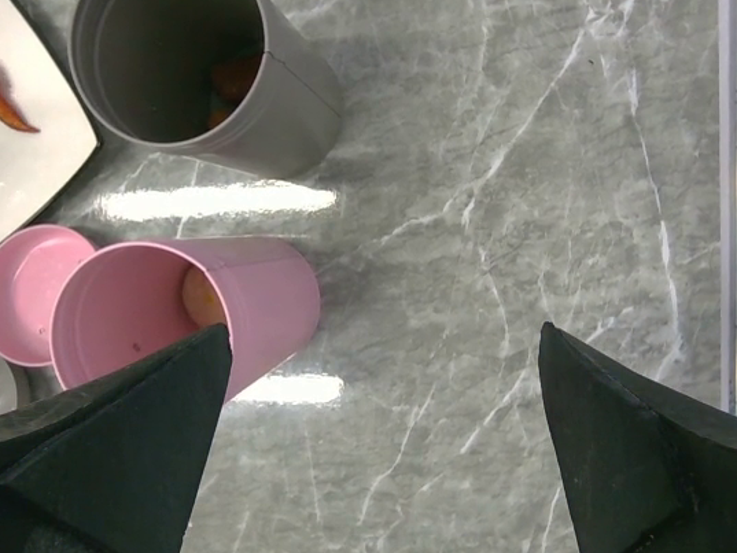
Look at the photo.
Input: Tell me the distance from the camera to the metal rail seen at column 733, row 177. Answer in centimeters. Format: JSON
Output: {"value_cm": 36.5}
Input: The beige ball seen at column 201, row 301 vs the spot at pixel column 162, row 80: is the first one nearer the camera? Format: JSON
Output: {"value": false}
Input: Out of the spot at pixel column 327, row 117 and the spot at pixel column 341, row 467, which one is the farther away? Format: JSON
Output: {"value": "spot at pixel column 341, row 467"}
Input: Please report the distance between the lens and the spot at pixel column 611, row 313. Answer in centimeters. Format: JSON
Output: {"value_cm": 38.7}
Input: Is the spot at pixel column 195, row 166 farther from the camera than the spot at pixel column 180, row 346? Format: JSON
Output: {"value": true}
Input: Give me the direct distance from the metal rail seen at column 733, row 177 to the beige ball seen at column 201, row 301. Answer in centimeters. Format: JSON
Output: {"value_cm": 40.2}
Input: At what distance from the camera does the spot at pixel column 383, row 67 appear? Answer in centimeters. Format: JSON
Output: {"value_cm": 40.3}
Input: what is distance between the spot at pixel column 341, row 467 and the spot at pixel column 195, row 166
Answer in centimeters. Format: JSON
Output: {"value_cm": 26.7}
